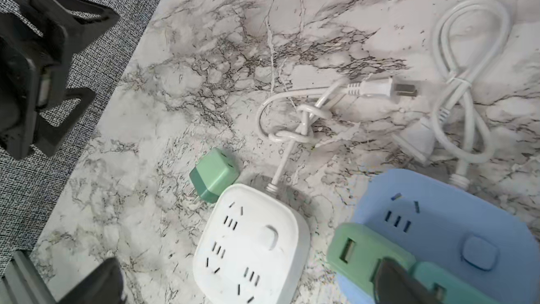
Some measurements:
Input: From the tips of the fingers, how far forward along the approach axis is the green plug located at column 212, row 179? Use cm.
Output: 18.9cm
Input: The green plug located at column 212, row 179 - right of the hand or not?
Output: no
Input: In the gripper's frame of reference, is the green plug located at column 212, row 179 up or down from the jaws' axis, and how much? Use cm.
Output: 10.8cm down
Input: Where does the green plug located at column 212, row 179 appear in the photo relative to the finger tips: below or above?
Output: above
